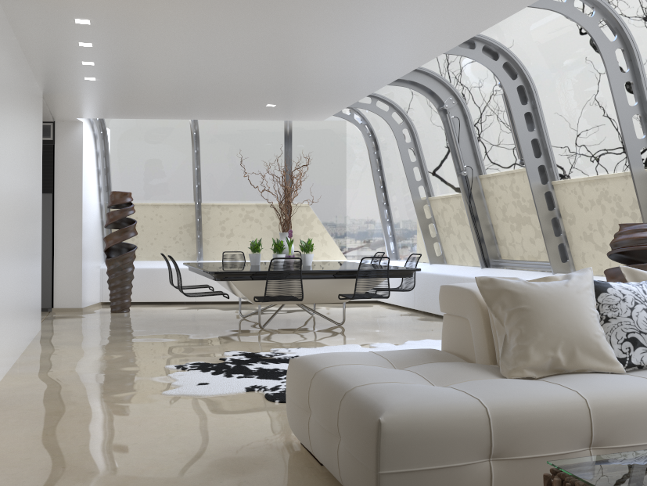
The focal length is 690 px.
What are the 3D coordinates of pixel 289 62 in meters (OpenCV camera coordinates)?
(-0.34, -1.83, 7.01)

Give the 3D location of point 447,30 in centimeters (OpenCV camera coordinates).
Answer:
(107, -183, 590)

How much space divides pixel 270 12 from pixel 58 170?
639cm

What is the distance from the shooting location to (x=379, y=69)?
7.28 m

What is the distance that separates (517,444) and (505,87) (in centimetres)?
540

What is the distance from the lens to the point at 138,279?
461 inches

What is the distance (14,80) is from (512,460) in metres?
5.37

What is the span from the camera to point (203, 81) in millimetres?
7908

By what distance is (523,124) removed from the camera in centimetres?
741

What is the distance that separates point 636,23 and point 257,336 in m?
4.95

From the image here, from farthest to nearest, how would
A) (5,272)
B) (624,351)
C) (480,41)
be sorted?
(480,41) > (5,272) > (624,351)

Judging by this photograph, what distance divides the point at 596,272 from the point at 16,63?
6010mm

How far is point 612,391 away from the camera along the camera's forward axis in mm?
2893

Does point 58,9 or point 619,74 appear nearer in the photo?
point 58,9

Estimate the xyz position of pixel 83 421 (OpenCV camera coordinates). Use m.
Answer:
(-1.46, 1.08, 4.27)

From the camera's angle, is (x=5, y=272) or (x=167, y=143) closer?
(x=5, y=272)

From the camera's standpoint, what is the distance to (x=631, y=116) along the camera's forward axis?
5.96m

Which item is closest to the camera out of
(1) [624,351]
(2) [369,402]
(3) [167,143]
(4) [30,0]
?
(2) [369,402]

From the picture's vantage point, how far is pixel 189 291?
38.6 feet

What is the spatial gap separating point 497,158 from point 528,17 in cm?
225

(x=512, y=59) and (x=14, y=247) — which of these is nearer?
(x=14, y=247)

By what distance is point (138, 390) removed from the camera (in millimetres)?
5114

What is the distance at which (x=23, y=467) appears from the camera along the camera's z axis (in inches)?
135
